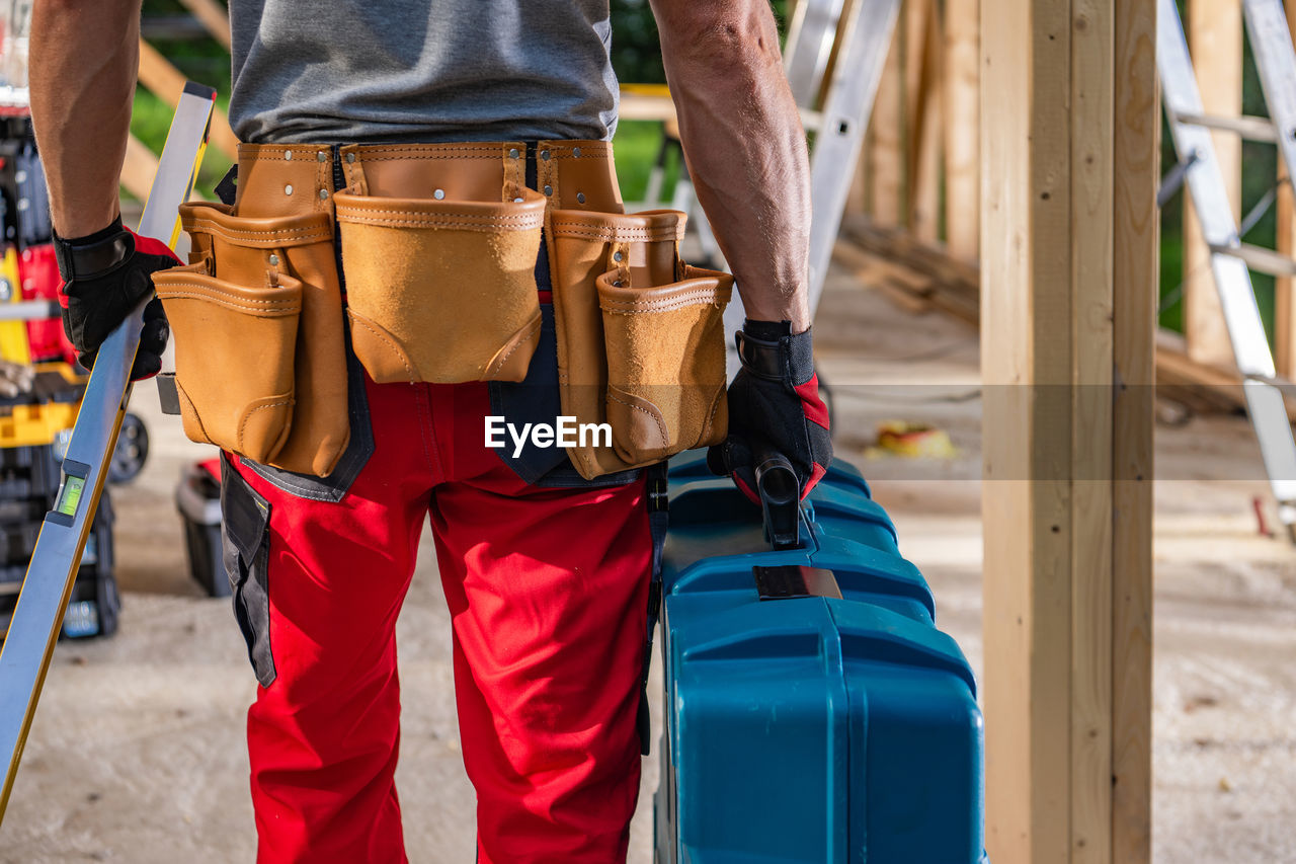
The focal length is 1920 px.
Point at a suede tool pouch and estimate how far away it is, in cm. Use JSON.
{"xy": [315, 324], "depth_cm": 173.0}
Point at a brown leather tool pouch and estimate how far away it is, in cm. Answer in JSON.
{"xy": [260, 336], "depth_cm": 170.6}
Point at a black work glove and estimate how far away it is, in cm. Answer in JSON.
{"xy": [774, 409], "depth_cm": 183.4}
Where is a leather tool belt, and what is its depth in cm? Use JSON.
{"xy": [438, 297], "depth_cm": 168.4}
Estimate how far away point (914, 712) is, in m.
1.548
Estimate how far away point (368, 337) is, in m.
1.693
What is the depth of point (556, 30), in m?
1.707
